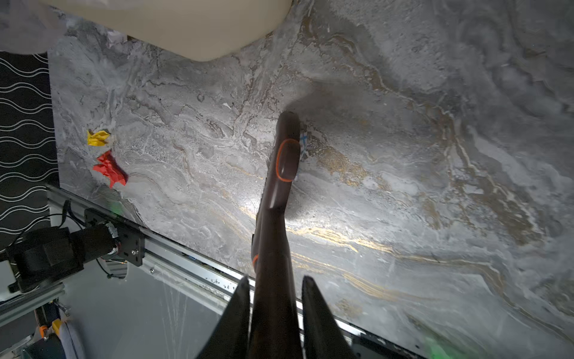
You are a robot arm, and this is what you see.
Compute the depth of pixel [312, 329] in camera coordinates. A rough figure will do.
It's 6 centimetres away.
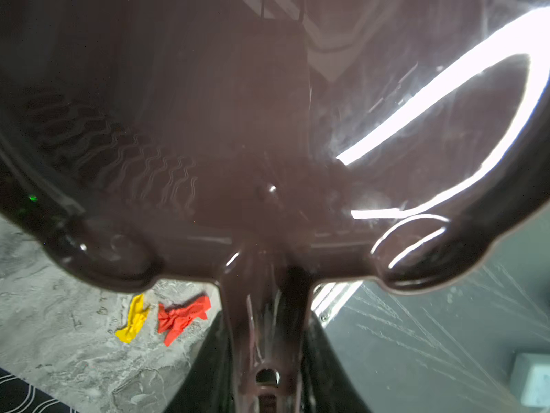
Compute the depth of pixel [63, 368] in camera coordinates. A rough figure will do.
It's 37 centimetres away.
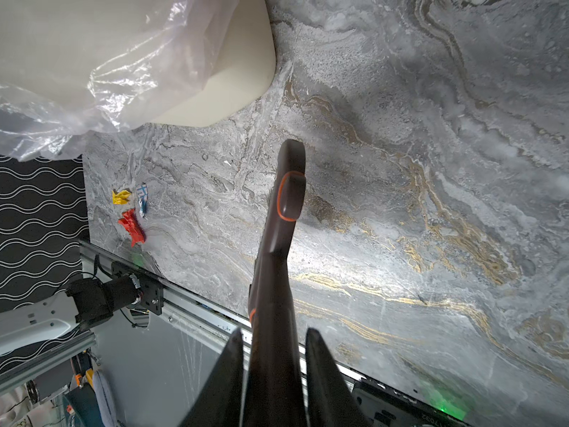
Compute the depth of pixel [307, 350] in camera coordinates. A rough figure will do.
It's 8 centimetres away.
